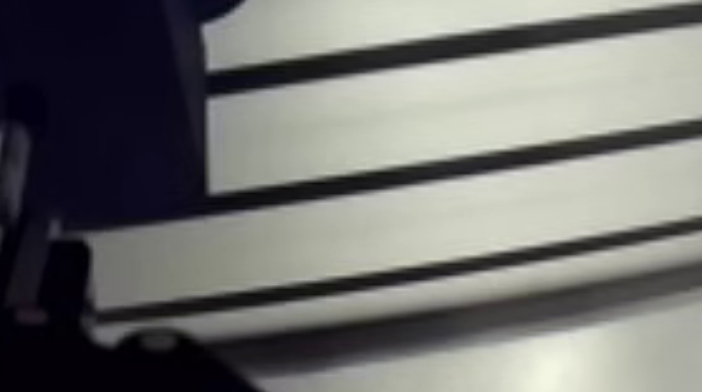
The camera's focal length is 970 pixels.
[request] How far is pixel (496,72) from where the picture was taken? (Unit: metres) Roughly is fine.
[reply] 0.31 metres
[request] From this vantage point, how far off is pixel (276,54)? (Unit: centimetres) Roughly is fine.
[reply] 30 centimetres
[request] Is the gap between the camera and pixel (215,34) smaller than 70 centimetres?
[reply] Yes
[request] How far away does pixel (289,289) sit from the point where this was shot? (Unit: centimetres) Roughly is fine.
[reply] 37 centimetres
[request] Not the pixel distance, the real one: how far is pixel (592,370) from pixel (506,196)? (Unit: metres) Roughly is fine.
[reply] 0.11 metres
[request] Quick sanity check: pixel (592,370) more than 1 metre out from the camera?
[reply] No
